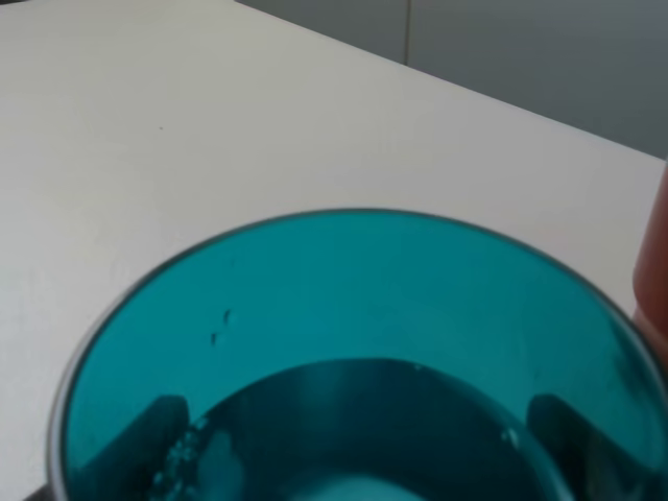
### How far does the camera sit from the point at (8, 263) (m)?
0.27m or so.

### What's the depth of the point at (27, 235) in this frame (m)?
Roughly 0.29m from the viewpoint.

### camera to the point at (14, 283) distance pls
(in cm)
26cm or so.

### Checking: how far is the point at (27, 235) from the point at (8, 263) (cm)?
My estimate is 2cm.

